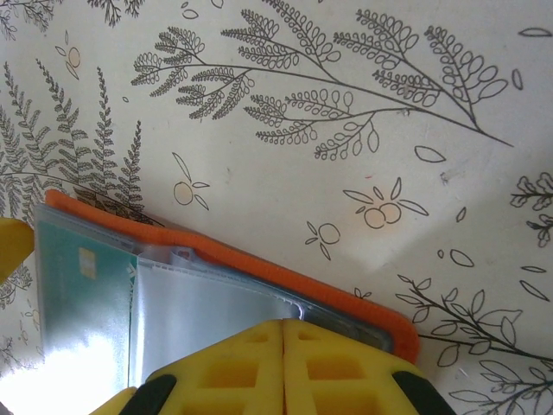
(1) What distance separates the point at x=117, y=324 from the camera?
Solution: roughly 0.127 meters
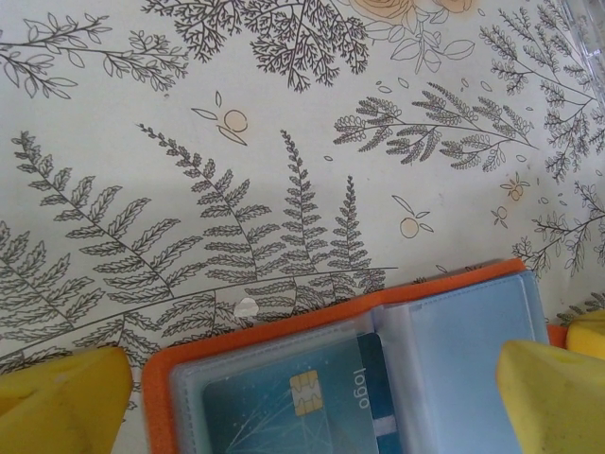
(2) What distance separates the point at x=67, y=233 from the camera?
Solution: roughly 0.095 meters
